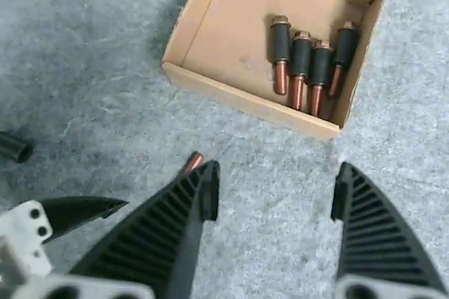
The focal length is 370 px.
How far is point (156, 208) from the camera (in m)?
0.101
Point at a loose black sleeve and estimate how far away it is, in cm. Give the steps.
Pixel: (7, 145)
Edges: (3, 156), (12, 135)
Span in pixels = sqrt((12 - 3)**2 + (156 - 135)**2) = 23 px
True span ~ 1.9 cm
Distance from the camera = focal length * true span / span in pixels = 370 * 1.9 / 23 = 30.6 cm
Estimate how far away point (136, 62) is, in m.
0.349
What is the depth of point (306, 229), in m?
0.317
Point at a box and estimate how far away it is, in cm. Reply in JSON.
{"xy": [198, 29], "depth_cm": 35.8}
